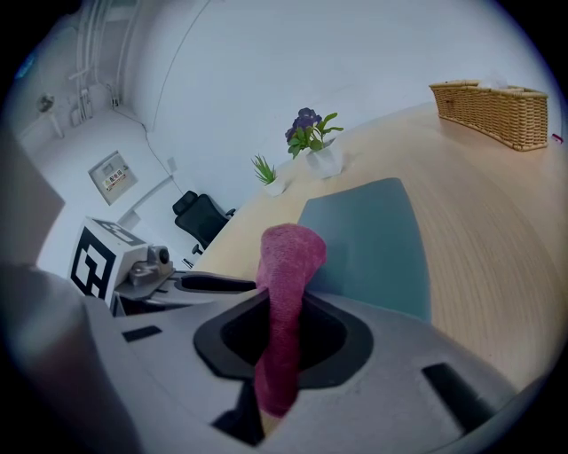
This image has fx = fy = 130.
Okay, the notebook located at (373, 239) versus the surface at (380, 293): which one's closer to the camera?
the surface at (380, 293)
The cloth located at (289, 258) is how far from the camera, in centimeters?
9.8 centimeters
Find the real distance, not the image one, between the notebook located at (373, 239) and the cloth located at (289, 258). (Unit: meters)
0.084 meters
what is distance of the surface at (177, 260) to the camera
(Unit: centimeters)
149.7 centimeters
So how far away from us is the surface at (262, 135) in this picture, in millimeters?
865 millimeters
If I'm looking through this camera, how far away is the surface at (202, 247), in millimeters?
1549 millimeters
